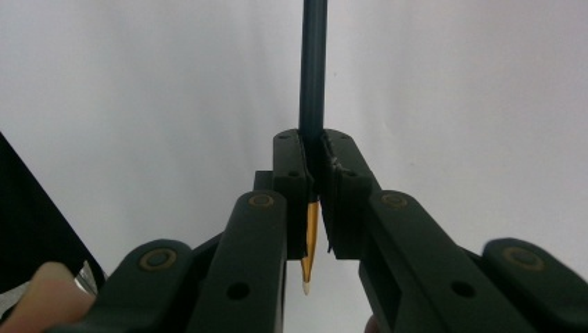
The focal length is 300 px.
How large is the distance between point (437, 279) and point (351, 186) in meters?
0.03

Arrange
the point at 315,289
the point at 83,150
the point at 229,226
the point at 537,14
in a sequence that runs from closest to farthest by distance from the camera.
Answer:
the point at 229,226 → the point at 537,14 → the point at 83,150 → the point at 315,289

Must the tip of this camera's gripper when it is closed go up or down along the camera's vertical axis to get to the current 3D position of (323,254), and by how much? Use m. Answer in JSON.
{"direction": "down", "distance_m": 0.053}

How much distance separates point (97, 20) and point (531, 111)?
0.786ft

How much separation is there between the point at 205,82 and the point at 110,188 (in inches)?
3.59

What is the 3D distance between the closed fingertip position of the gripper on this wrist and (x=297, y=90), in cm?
7.1

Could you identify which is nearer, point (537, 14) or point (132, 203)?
point (537, 14)

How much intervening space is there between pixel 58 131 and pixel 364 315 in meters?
0.23

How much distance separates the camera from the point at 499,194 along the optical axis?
18.8cm

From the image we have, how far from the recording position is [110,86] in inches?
6.46

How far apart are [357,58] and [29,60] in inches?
6.85

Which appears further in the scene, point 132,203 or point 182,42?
point 132,203

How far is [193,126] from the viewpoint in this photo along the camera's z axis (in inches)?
6.77

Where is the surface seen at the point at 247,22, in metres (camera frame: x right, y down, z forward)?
(-0.023, -0.073, 0.153)

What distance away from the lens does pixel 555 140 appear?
175mm

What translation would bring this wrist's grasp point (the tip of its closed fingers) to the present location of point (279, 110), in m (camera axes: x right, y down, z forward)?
(-0.017, -0.038, 0.057)

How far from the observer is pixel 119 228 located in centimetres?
19.5

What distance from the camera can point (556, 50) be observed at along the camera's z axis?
15.8 cm

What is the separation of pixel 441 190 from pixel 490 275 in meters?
0.14

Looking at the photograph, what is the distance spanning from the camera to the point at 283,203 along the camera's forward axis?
7.6 centimetres

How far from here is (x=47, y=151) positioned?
0.18 m

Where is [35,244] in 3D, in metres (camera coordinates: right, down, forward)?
(-0.174, 0.053, 0.201)

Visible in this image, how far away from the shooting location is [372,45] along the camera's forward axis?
0.16 meters

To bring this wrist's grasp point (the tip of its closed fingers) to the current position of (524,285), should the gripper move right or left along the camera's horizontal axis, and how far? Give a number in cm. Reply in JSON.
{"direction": "right", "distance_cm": 3.3}

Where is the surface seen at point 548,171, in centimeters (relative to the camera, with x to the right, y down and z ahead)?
(15.5, 0.3, 18.2)

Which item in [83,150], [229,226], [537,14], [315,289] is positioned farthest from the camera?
[315,289]

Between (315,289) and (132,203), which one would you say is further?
(315,289)
